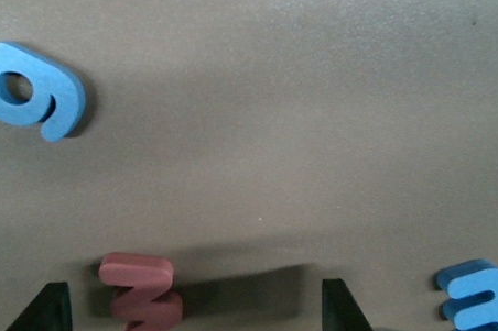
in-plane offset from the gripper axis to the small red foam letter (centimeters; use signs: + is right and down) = (-1.5, 0.1)
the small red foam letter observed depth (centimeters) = 14.9
